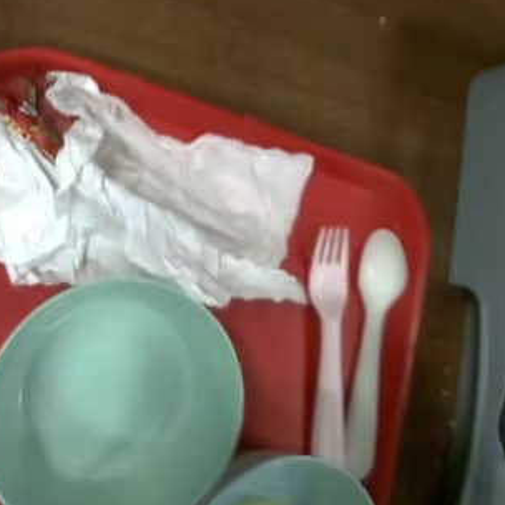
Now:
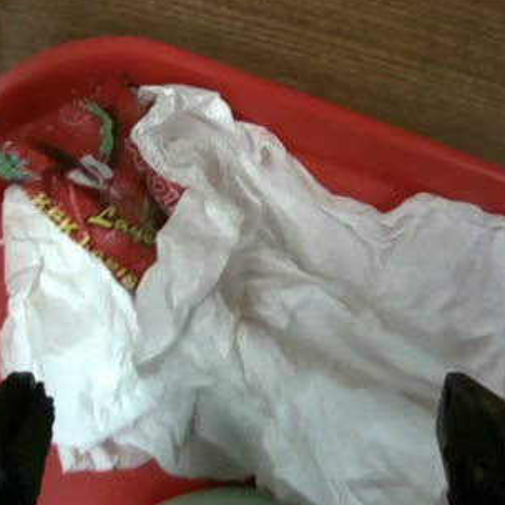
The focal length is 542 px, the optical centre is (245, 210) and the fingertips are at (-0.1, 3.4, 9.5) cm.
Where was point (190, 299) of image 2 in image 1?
[81, 160]
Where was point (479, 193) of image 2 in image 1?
[240, 133]
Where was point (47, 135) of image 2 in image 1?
[6, 90]
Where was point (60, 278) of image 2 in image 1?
[6, 175]
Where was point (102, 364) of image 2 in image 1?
[32, 217]
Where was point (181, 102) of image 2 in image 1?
[70, 80]
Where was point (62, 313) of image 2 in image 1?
[7, 193]
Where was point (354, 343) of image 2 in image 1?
[169, 202]
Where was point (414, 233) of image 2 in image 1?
[203, 154]
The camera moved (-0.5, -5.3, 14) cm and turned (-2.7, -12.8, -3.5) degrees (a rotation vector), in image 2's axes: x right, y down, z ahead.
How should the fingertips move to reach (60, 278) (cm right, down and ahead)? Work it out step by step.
In image 1: (6, 175)
Lens distortion: small
With the camera's turn undone = (6, 175) rotated by (2.7, 12.8, 3.5) degrees = (142, 142)
Disparity in y = 142 − 278 = -136 px
Pixels from centre = 142 − 210 = -68 px
Depth = (focal length × move down − pixels from centre × move ahead) / disparity = (542 × (-5.3) − (-68) × 14) / (-136) = (-2872.6 − (-952)) / (-136) = -1920.6 / (-136) = 14.1 cm
Right of the camera = (x − centre x) × depth / focal length = (60 − 245) × 14.1 / 542 = -4.8 cm
Down from the camera = (y − centre y) × depth / focal length = (278 − 210) × 14.1 / 542 = 1.8 cm
From the fingertips = (right, down, depth) − fingertips = (-4.8, 1.8, 14.1) − (-0.1, 3.4, 9.5) = (-4.7, -1.6, 4.6) cm
If I closed now, would that point be between the fingertips? no
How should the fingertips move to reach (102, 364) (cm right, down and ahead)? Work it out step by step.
In image 1: (32, 217)
Lens distortion: small
With the camera's turn undone = (32, 217) rotated by (2.7, 12.8, 3.5) degrees = (163, 183)
Disparity in y = 183 − 364 = -181 px
Pixels from centre = 183 − 210 = -27 px
Depth = (focal length × move down − pixels from centre × move ahead) / disparity = (542 × (-5.3) − (-27) × 14) / (-181) = (-2872.6 − (-378)) / (-181) = -2494.6 / (-181) = 13.8 cm
Right of the camera = (x − centre x) × depth / focal length = (102 − 245) × 13.8 / 542 = -3.6 cm
Down from the camera = (y − centre y) × depth / focal length = (364 − 210) × 13.8 / 542 = 3.9 cm
From the fingertips = (right, down, depth) − fingertips = (-3.6, 3.9, 13.8) − (-0.1, 3.4, 9.5) = (-3.5, 0.5, 4.3) cm
If I closed now, would that point be between the fingertips? no
